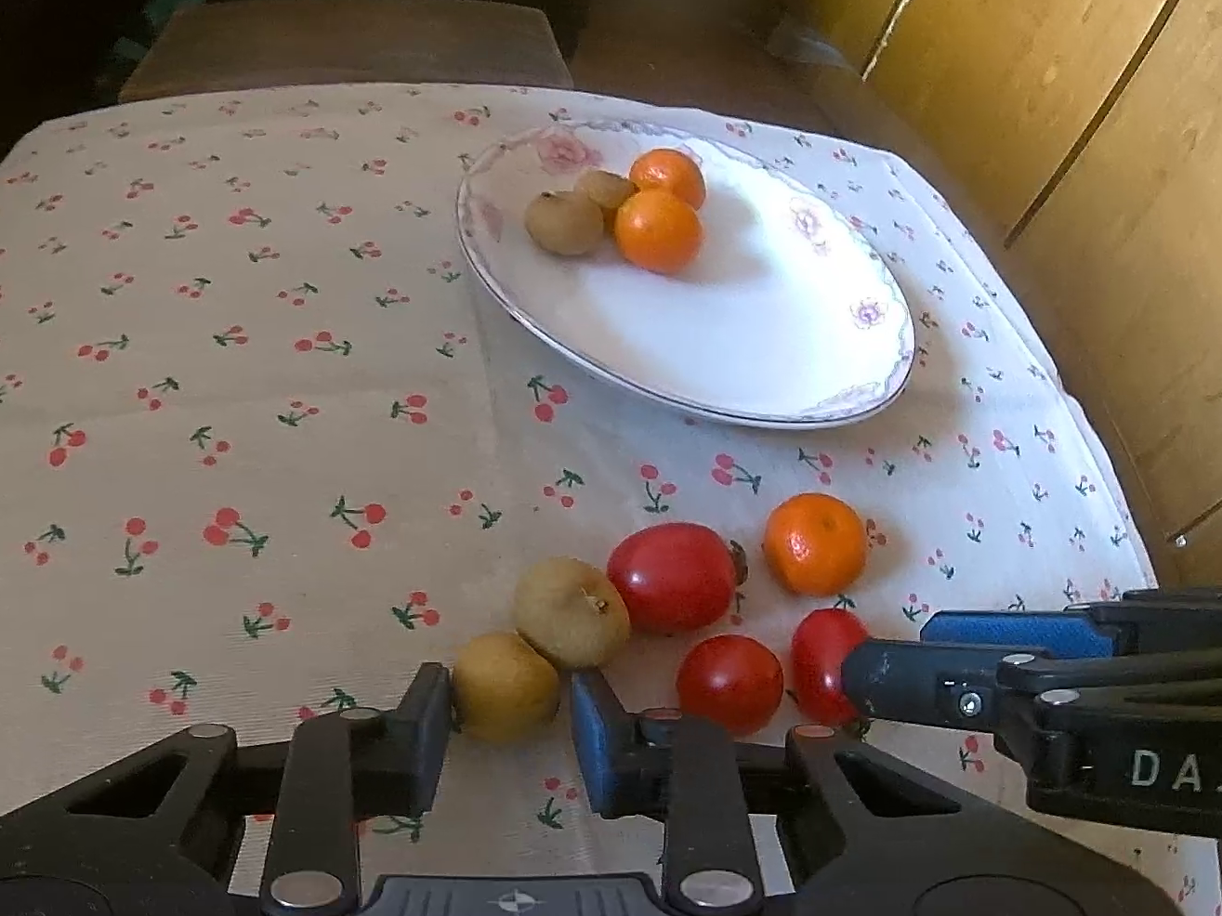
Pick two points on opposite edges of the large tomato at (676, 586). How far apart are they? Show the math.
Actual size ~ 2.9 cm
Edges: (670, 523), (681, 631)
Apparent size = sqrt((681 - 670)**2 + (631 - 523)**2) = 109 px
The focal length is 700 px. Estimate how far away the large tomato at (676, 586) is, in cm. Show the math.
Depth = focal length * actual size / apparent size = 700 * 2.9 / 109 = 18.6 cm
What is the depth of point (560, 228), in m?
0.25
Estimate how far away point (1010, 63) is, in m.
0.57
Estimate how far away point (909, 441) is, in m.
0.26
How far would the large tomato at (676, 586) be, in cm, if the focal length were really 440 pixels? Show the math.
Depth = focal length * actual size / apparent size = 440 * 2.9 / 109 = 11.7 cm
